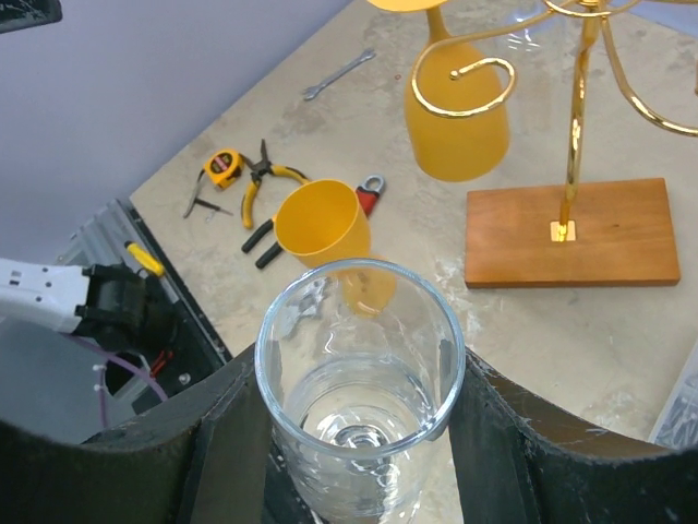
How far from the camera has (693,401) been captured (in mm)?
393

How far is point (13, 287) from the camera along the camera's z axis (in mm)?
492

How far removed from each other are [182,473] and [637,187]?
0.564 meters

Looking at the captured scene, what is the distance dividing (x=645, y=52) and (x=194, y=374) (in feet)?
2.346

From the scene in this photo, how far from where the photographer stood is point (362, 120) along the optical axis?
0.708 metres

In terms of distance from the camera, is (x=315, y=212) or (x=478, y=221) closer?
(x=315, y=212)

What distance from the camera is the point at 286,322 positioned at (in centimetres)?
12.5

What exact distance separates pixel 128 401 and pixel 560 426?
670 millimetres

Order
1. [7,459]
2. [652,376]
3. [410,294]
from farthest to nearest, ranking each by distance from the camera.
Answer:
[652,376] > [410,294] > [7,459]

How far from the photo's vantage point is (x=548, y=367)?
1.558 feet

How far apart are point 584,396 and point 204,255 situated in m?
0.526

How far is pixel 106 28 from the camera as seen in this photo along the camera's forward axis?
0.661 metres

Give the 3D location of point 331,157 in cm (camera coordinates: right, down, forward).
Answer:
(-2.6, -15.2, 69.8)

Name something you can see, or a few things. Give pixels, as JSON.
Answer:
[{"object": "glass", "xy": [361, 371]}]

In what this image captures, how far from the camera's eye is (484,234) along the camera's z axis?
54.1 centimetres

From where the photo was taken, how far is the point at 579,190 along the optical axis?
525 mm

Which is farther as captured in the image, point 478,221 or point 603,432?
point 478,221

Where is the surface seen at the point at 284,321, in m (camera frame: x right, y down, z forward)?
(-0.017, 0.015, 0.124)
